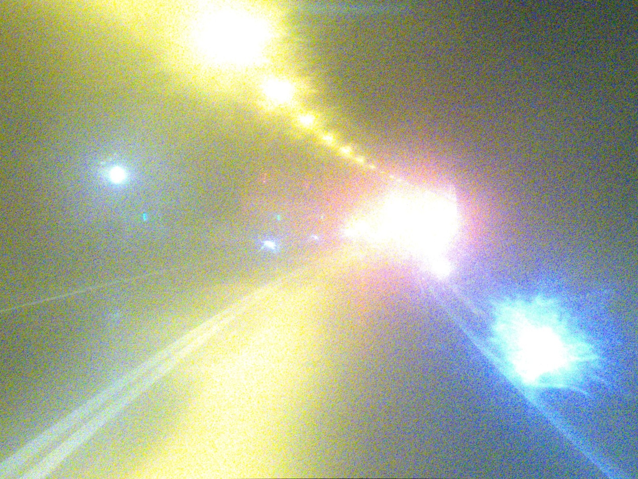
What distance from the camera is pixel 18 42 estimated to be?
25209 mm

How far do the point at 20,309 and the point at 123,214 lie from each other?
23.7 meters

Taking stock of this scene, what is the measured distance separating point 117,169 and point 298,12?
71.0ft

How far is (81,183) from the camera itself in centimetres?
4488

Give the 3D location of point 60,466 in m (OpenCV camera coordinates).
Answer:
(-1.55, 1.35, 8.20)

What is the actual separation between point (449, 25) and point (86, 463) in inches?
731

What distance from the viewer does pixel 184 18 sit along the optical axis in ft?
81.3

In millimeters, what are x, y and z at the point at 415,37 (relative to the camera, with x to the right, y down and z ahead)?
(1949, -4040, 27492)

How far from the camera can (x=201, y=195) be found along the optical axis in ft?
219

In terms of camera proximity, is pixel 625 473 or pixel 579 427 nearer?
pixel 625 473

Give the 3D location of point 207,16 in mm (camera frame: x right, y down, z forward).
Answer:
(-2008, -3975, 24547)

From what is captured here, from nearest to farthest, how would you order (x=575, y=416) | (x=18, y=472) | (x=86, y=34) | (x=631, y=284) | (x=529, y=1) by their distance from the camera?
(x=18, y=472) < (x=575, y=416) < (x=631, y=284) < (x=529, y=1) < (x=86, y=34)

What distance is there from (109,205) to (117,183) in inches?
29.9

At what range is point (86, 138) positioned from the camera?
44881mm

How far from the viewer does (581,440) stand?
935 cm

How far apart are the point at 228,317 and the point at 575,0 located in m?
6.65

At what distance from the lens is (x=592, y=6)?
16.5 m

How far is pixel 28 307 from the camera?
72.7ft

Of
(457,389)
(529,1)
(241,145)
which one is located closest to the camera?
(457,389)

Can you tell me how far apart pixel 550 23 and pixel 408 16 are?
14.6 ft

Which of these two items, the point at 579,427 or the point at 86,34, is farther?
the point at 86,34

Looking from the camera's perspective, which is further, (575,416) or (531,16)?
(531,16)

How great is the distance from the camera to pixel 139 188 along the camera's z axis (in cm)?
4539
